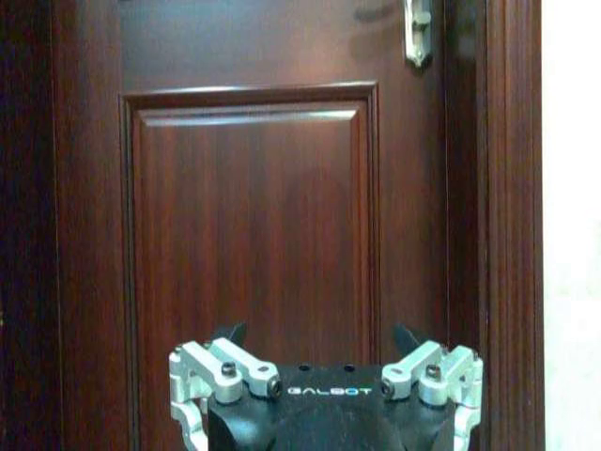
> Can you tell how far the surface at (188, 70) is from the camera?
52.3 cm
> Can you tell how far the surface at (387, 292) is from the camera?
52.4 cm
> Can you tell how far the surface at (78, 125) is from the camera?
52.0 cm
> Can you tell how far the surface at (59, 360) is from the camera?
51.9 cm
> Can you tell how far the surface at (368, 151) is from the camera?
52.4 cm
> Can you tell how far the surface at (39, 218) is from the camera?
48.8 cm
